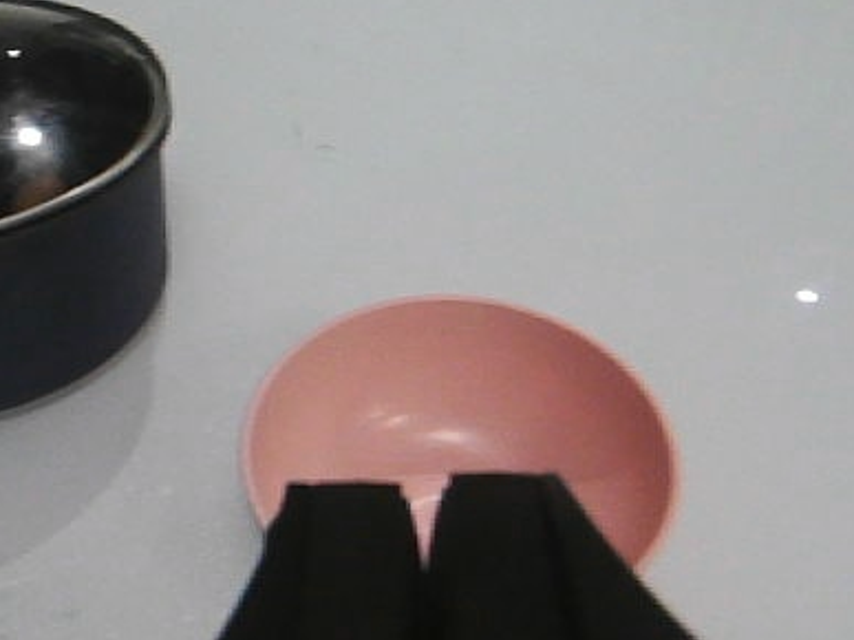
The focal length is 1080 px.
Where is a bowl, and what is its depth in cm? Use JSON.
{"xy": [418, 391], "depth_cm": 40.0}
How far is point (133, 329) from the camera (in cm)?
42.5
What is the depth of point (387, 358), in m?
0.393
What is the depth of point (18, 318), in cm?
37.5
